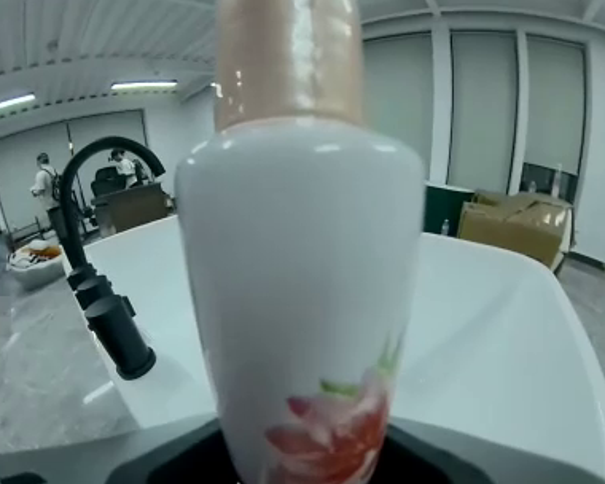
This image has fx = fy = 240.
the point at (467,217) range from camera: 173.0 cm
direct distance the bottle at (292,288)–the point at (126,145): 52.1 cm
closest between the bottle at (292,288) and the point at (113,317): The bottle at (292,288)
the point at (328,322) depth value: 5.7 cm
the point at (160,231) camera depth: 114.0 cm
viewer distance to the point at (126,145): 40.2 cm
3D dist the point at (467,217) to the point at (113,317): 215.9 cm
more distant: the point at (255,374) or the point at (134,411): The point at (134,411)
